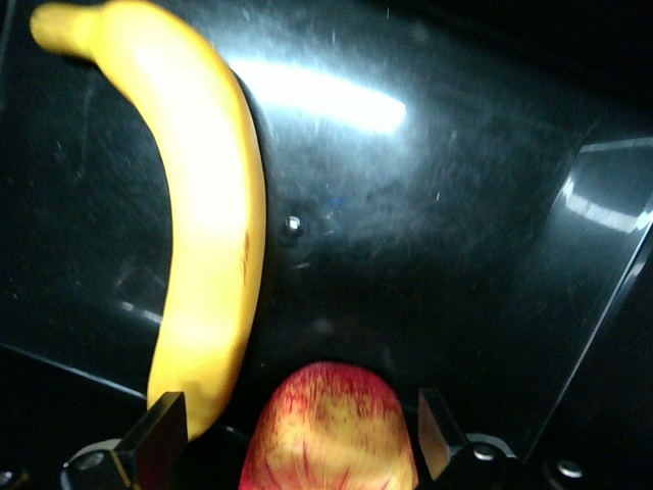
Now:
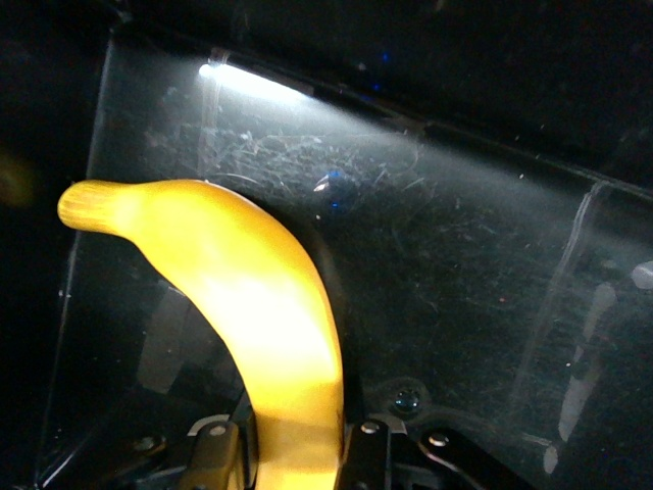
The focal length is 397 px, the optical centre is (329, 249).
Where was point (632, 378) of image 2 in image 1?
[496, 213]
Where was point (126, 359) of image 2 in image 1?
[40, 183]
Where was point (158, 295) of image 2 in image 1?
[73, 119]
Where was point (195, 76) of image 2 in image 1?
out of view
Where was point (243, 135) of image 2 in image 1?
out of view
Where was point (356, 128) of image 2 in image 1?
out of view
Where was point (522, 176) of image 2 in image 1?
[389, 13]
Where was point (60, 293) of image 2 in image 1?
out of view
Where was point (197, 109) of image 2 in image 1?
out of view
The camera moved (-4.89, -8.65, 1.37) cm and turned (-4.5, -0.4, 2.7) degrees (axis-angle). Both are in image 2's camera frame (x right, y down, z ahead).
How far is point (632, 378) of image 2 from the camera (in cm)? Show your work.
Match in image 1: (496, 213)
Lens distortion: small
Without the rotation = (496, 213) rotated by (4.5, 0.4, -2.7) degrees = (498, 173)
Disparity in y = 173 - 378 = -205 px
Pixels from centre = 173 - 249 = -76 px
Depth = (focal length * move down - pixels from centre * move ahead) / disparity = (397 * (-8.65) - (-76) * 1.37) / (-205) = (-3434.05 - (-104.12)) / (-205) = -3329.93 / (-205) = 16.2 cm
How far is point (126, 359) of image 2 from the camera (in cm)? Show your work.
Match in image 1: (40, 183)
Lens distortion: small
Without the rotation = (40, 183) rotated by (4.5, 0.4, -2.7) degrees = (36, 165)
Disparity in y = 165 - 359 = -194 px
Pixels from centre = 165 - 249 = -84 px
Depth = (focal length * move down - pixels from centre * move ahead) / disparity = (397 * (-8.65) - (-84) * 1.37) / (-194) = (-3434.05 - (-115.08)) / (-194) = -3318.97 / (-194) = 17.1 cm
